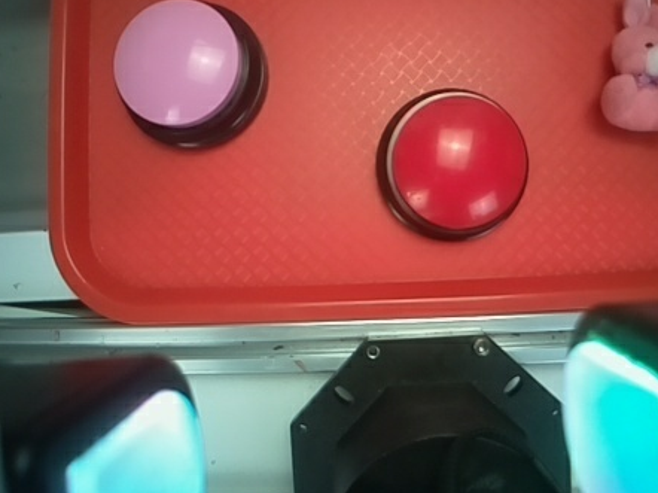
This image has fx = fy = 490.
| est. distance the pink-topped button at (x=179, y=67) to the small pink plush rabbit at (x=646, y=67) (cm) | 25.7 |
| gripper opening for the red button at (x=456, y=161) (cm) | 8.2 |
